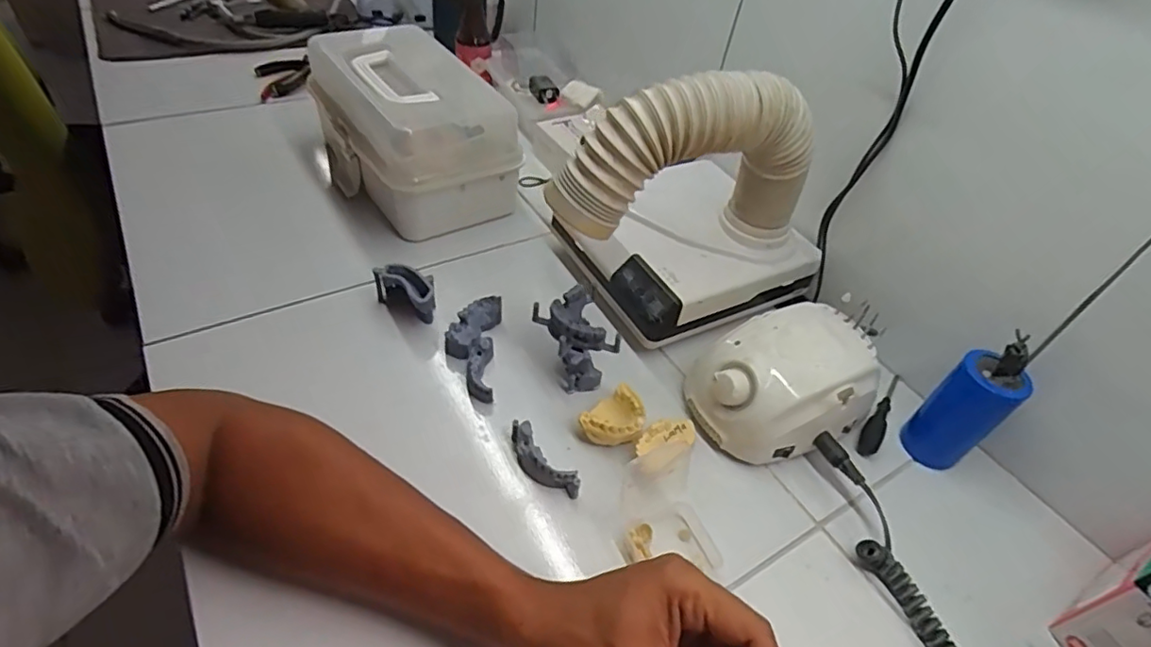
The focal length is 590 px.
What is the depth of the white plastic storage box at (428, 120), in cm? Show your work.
Edges: (318, 114), (518, 115)
True size ≈ 23.0 cm
Apparent size = √((518 - 318)² + (115 - 114)²) = 200 px
Depth = focal length · true size / apparent size = 590 · 23.0 / 200 = 67.8 cm
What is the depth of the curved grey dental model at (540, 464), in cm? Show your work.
Edges: (511, 428), (577, 496)
True size ≈ 7.5 cm
Apparent size = √((577 - 511)² + (496 - 428)²) = 95 px
Depth = focal length · true size / apparent size = 590 · 7.5 / 95 = 46.6 cm
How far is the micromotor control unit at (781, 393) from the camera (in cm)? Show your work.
Edges: (683, 383), (879, 383)
True size ≈ 16.5 cm
Apparent size = 879 - 683 = 196 px
Depth = focal length · true size / apparent size = 590 · 16.5 / 196 = 49.7 cm
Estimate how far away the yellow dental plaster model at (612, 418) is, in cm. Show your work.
Edges: (587, 440), (641, 399)
True size ≈ 5.6 cm
Apparent size = √((641 - 587)² + (440 - 399)²) = 68 px
Depth = focal length · true size / apparent size = 590 · 5.6 / 68 = 48.6 cm
